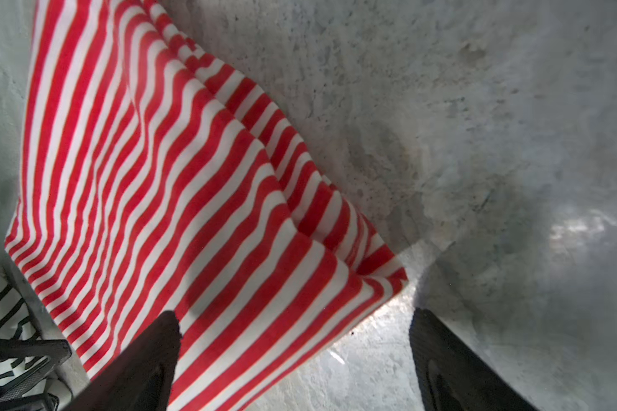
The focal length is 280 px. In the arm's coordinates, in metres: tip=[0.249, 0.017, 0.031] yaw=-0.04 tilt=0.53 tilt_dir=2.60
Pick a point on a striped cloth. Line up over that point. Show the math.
Striped cloth: pixel (180, 209)
Spot straight below the gripper: (289, 326)
Error right in the picture ≈ -0.051 m
Error up in the picture ≈ 0.029 m
Picture right, in the arm's axes = (cos(yaw), sin(yaw)) = (cos(-0.04), sin(-0.04)) = (0.999, -0.040)
Picture up, in the arm's axes = (-sin(yaw), cos(yaw)) = (0.040, 0.999)
Move = error right × picture right + error up × picture up = -0.051 × (0.999, -0.040) + 0.029 × (0.040, 0.999) = (-0.050, 0.031) m
Target = tip + move = (0.249, 0.017) + (-0.050, 0.031) = (0.199, 0.048) m
Length of the move = √((-0.050)² + 0.031²) = 0.059 m
Lined up already (within 0.02 m)? 0.059 ≥ 0.02, so no
